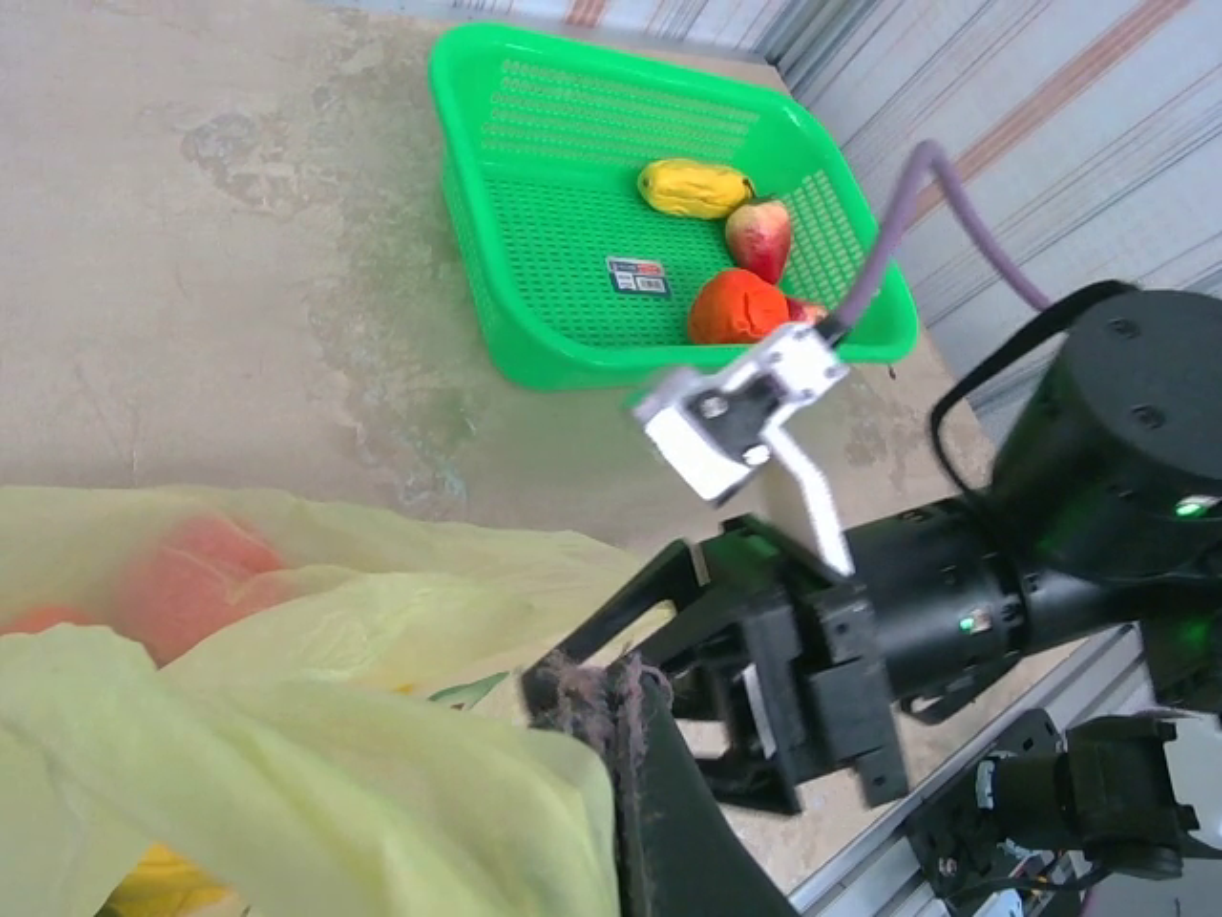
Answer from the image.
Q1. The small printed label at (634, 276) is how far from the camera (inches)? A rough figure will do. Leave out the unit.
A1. 24

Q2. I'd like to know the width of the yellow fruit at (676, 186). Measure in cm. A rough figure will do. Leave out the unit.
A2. 4

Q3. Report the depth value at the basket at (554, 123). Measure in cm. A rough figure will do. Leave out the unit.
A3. 56

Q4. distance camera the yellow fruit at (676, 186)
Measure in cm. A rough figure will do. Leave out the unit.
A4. 62

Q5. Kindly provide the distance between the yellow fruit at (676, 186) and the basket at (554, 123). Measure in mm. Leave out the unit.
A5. 115

